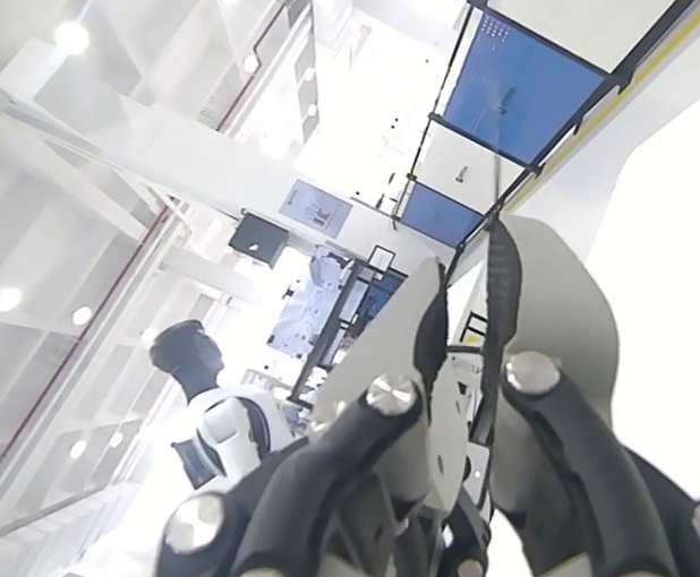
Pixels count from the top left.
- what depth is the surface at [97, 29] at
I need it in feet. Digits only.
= 14.4
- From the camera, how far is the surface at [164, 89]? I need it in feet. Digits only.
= 17.1
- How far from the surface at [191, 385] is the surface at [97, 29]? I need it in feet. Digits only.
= 12.0
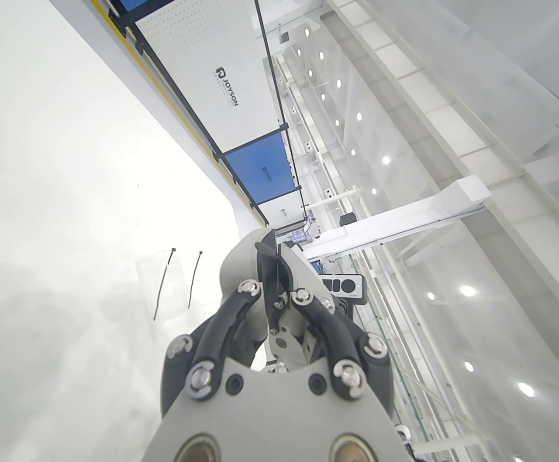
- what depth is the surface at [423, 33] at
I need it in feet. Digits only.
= 9.2
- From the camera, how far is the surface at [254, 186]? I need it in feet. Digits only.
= 10.9
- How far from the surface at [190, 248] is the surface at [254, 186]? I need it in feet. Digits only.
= 10.1
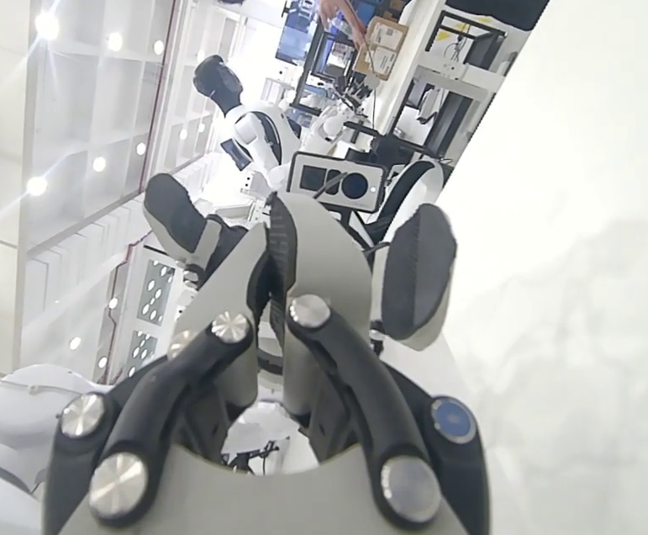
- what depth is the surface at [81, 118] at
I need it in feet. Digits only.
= 12.4
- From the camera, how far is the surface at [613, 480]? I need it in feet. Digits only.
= 0.8
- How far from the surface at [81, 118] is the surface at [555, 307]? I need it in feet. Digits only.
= 15.8
